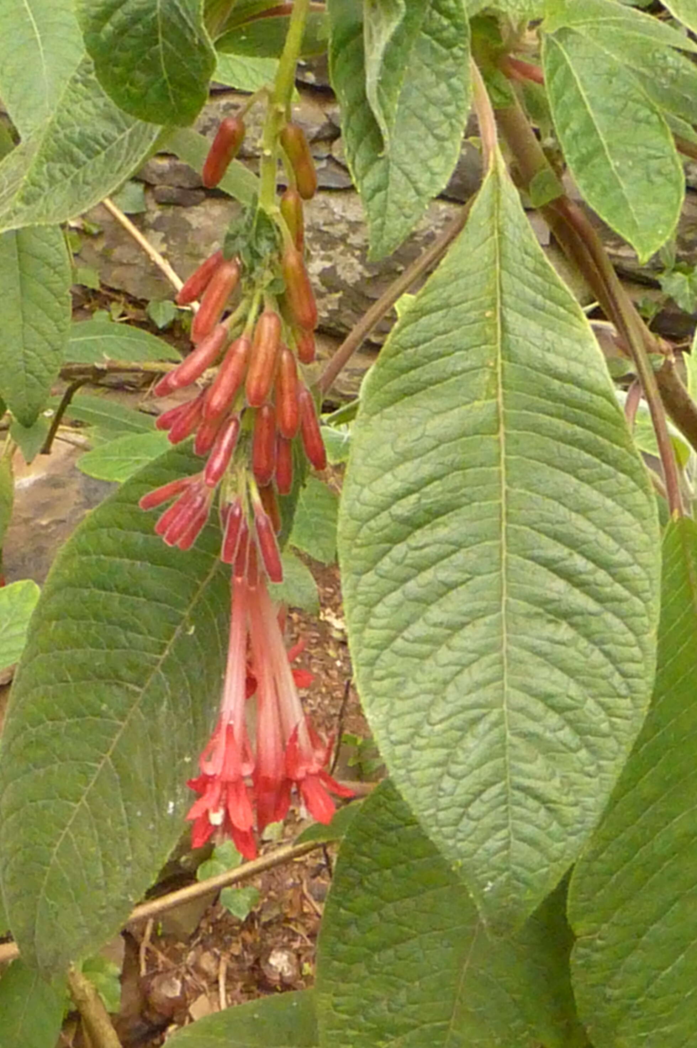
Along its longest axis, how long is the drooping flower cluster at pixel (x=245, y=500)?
168mm
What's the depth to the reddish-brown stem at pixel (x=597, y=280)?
398mm
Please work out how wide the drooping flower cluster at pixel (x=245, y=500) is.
42mm
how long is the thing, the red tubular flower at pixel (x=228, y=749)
63mm
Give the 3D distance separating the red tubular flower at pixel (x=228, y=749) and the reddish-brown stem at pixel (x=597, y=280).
156mm
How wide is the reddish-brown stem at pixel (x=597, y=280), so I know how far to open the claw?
7mm
